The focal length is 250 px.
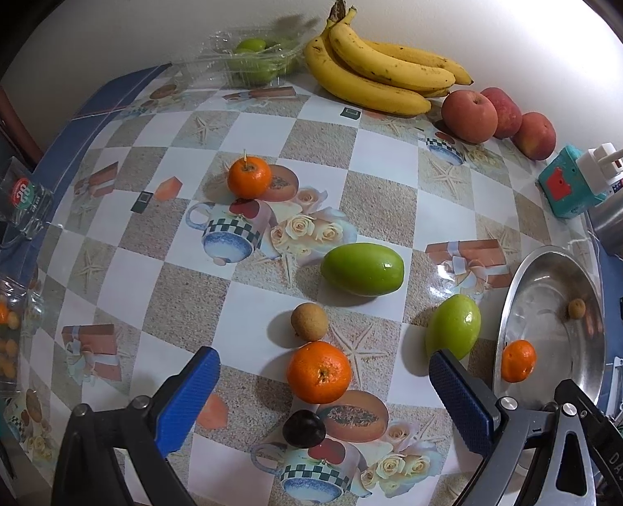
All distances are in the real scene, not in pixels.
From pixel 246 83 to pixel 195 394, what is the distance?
0.36 metres

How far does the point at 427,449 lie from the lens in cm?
13.6

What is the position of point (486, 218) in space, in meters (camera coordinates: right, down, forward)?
(0.180, -0.040, 0.213)

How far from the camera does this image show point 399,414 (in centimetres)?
15.0

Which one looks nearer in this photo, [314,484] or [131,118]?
[314,484]

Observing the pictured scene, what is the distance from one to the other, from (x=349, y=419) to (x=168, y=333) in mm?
153

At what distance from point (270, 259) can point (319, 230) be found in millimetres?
46

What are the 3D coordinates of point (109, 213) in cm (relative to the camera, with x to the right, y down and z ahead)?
(-22.2, -4.9, 21.0)

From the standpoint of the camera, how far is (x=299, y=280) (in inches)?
7.40

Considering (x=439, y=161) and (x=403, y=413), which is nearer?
(x=403, y=413)

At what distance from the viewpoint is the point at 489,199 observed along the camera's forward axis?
22.2 cm

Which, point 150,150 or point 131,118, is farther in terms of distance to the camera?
point 131,118

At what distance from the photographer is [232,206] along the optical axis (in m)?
0.21

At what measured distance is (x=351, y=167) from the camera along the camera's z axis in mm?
225

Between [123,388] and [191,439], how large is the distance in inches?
2.95

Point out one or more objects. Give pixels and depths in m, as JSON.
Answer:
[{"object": "small orange", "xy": [250, 178], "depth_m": 0.189}, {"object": "dark cherry", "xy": [303, 428], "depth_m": 0.129}, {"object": "brown fruit", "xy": [309, 321], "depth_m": 0.153}]

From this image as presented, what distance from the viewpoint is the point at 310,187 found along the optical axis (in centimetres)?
21.8

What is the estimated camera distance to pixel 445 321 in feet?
0.48
